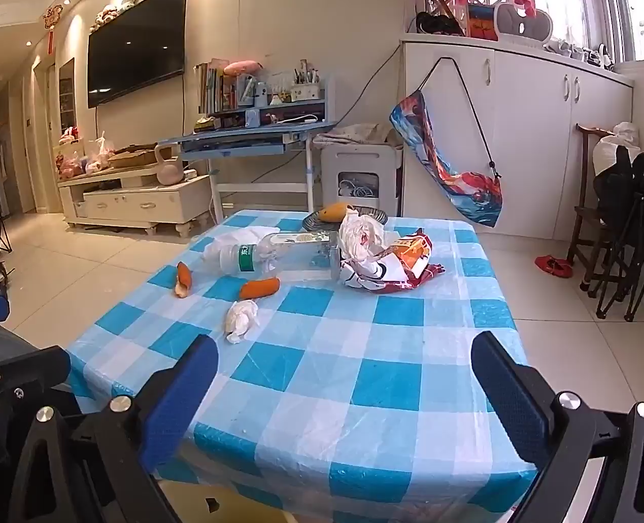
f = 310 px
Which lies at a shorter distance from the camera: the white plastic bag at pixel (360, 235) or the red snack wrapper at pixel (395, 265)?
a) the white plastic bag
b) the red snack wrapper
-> b
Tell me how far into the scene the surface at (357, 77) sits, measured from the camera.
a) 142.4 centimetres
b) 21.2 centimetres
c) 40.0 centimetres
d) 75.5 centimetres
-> a
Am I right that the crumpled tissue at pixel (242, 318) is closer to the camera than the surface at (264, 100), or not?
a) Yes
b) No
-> a
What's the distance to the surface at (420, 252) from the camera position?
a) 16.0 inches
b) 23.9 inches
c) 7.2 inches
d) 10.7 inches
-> a
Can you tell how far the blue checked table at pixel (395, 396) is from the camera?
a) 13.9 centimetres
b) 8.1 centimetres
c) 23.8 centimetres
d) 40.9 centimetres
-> c
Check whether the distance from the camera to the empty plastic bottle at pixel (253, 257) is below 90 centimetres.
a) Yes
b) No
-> a
